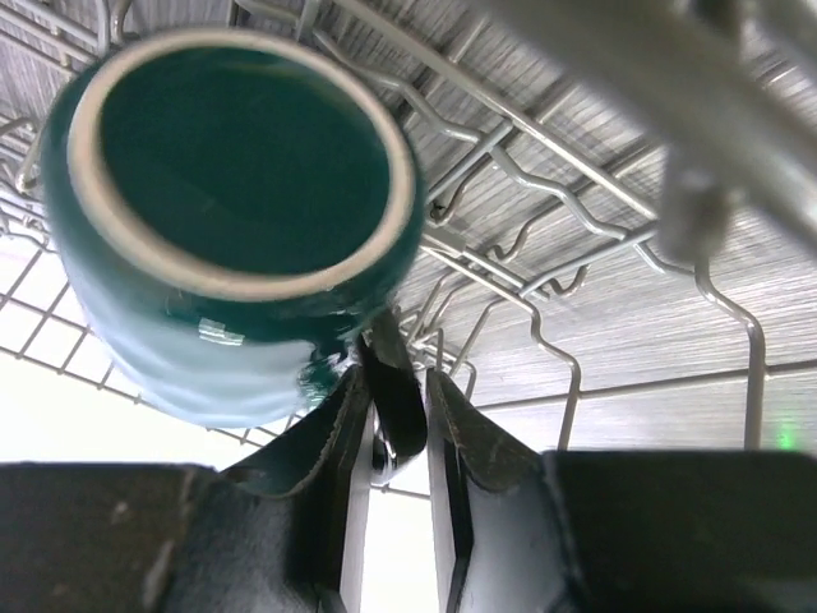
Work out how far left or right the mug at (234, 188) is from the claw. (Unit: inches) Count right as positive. -1.4
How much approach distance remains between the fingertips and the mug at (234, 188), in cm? 1.3
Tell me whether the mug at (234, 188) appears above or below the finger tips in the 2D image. above
